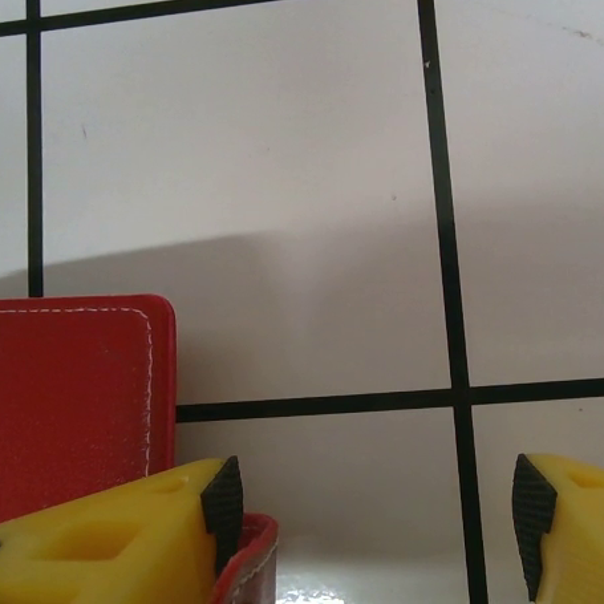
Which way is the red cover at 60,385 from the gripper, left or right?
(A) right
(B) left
(B)
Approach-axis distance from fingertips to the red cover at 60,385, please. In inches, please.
0.6in
